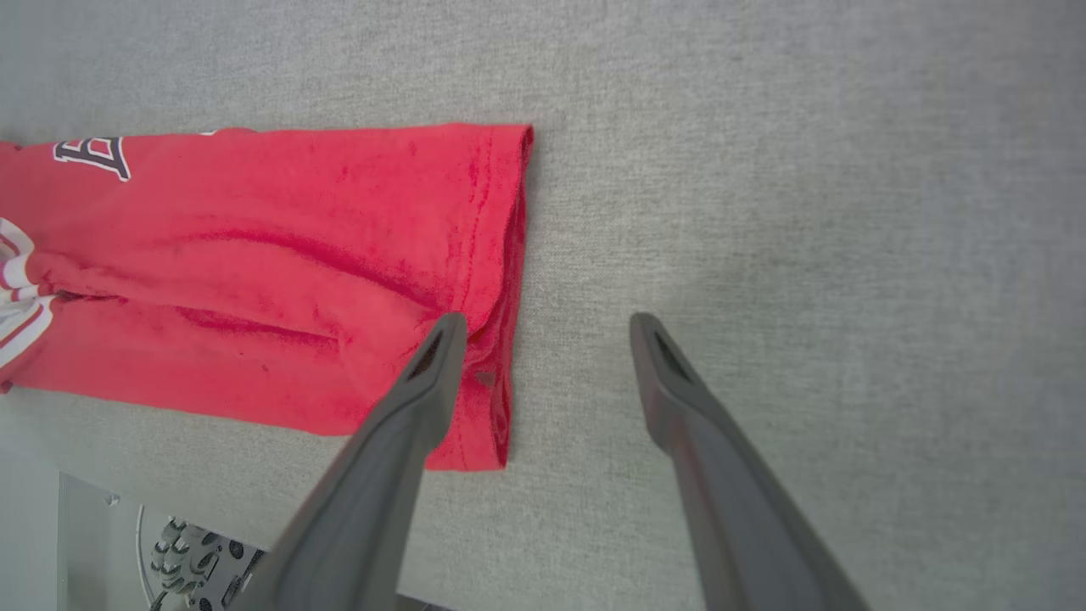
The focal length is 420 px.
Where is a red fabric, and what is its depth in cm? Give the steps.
Location: (254, 260)
Opposite edges: (262, 421), (266, 132)
Apparent span = sqrt((266 - 262)^2 + (421 - 132)^2) = 289 px
Actual span: about 13.5 cm
Depth = focal length * actual span / apparent span = 420 * 13.5 / 289 = 19.6 cm
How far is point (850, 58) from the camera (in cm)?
12.9
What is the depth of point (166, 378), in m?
0.211
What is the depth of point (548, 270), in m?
0.156
